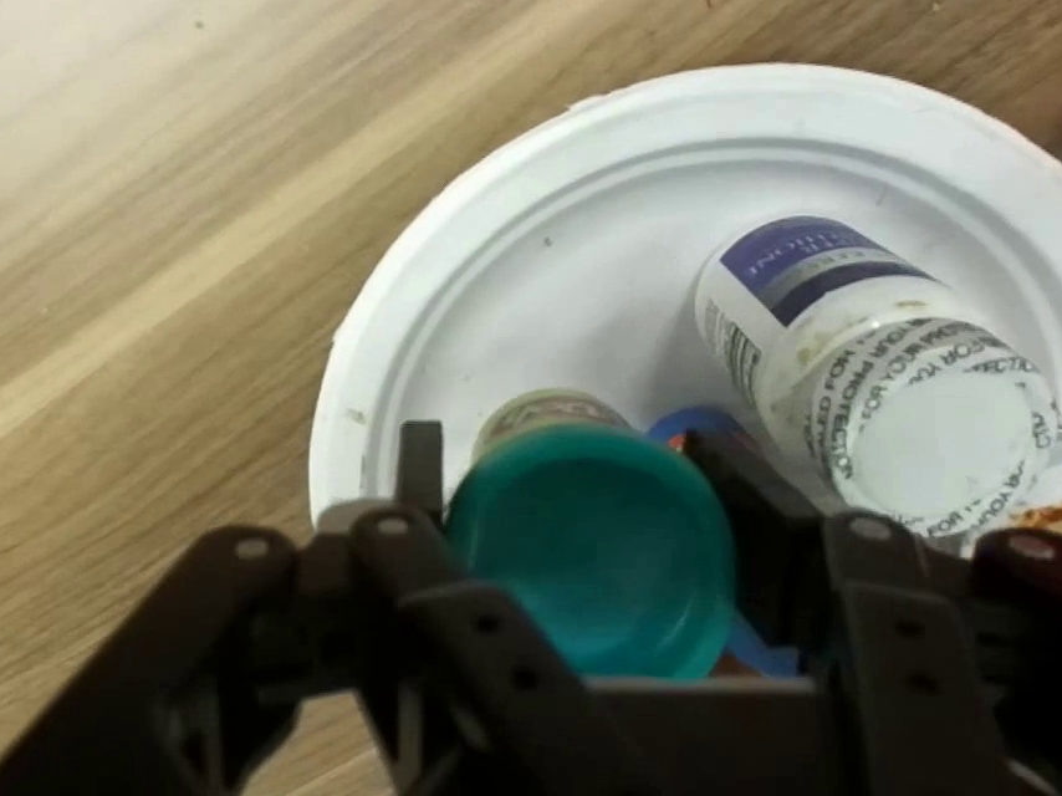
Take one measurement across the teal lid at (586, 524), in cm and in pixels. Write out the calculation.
True size: about 4.9 cm
Opposite edges: (500, 444), (723, 651)
Apparent size = sqrt((723 - 500)^2 + (651 - 444)^2) = 304 px
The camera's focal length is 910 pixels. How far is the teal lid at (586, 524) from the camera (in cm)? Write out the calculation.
Distance = focal length * true size / apparent size = 910 * 4.9 / 304 = 14.7 cm
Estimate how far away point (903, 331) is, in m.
0.16
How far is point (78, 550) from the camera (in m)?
0.28
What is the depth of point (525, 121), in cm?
22.8
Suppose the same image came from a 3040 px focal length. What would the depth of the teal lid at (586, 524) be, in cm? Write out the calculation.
Distance = focal length * true size / apparent size = 3040 * 4.9 / 304 = 49.0 cm
